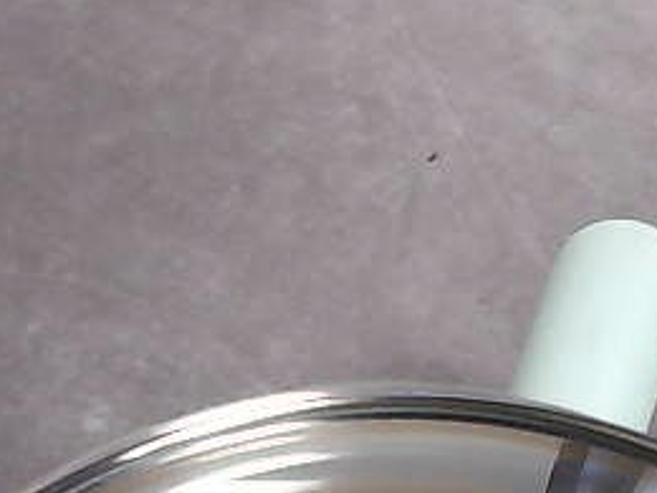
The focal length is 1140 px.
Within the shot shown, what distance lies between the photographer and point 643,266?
0.808ft

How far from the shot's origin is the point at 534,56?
1.781 feet

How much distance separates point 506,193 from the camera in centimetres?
46.4

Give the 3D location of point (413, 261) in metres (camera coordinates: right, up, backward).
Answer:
(0.032, -0.006, -0.431)

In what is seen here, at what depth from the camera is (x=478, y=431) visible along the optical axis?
16.8 cm

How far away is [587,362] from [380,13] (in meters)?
0.380

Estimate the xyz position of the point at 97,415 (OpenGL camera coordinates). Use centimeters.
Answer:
(-7.5, -5.5, -37.6)

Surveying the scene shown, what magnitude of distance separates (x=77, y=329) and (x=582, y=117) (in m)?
0.238

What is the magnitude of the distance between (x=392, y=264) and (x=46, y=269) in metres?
0.127

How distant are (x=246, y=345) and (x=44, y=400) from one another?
69 mm

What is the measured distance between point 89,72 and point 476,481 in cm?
40.7

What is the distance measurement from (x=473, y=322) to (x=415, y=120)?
0.423 ft

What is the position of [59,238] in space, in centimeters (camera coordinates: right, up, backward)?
(-10.1, 0.2, -44.4)

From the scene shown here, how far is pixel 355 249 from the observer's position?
43.8 centimetres

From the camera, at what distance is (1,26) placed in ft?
1.853

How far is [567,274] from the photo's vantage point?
0.823ft

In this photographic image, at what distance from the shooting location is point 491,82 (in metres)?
0.528

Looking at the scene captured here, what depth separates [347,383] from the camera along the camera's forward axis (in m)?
0.384
